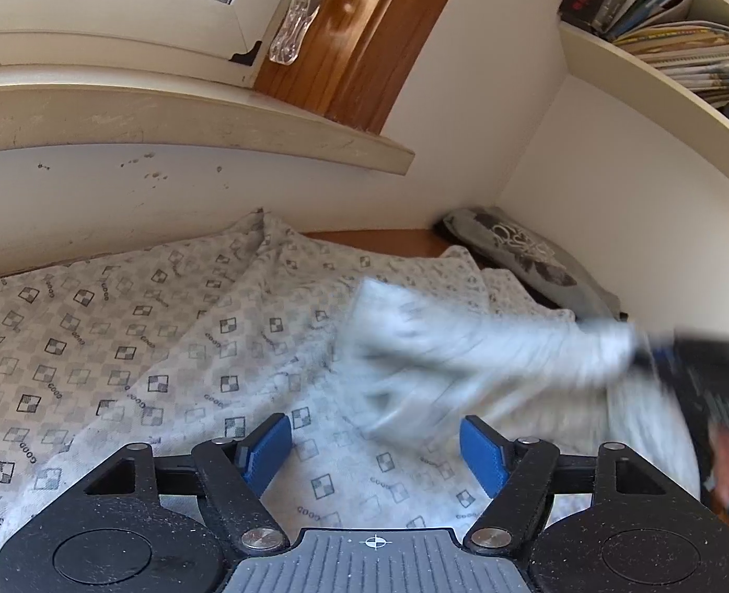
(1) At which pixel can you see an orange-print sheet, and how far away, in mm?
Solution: I can't answer that: there isn't an orange-print sheet in the photo.
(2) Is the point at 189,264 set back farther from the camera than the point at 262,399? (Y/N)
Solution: Y
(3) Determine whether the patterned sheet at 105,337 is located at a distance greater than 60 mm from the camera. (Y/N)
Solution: Y
